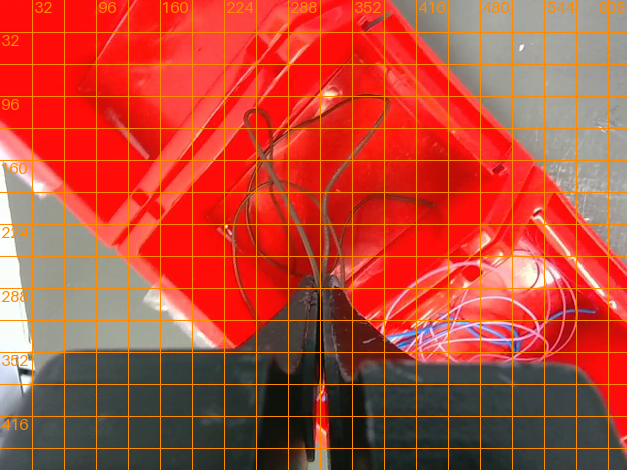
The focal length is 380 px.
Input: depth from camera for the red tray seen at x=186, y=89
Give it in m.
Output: Approximately 0.245 metres.
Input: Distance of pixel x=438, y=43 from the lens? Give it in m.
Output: Approximately 0.214 metres.
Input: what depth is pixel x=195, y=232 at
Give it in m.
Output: Approximately 0.239 metres.
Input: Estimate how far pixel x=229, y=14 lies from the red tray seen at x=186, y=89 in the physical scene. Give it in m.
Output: Approximately 0.053 metres.
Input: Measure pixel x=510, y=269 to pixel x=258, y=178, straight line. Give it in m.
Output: Approximately 0.172 metres.
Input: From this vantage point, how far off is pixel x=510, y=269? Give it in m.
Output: Approximately 0.239 metres.
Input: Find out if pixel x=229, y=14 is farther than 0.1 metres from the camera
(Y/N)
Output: Y.
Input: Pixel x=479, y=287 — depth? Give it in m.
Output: Approximately 0.247 metres.
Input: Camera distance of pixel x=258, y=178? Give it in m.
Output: Approximately 0.251 metres.
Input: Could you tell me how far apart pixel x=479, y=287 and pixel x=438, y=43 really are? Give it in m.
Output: Approximately 0.150 metres.
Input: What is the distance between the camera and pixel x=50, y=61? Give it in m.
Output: Approximately 0.219 metres.
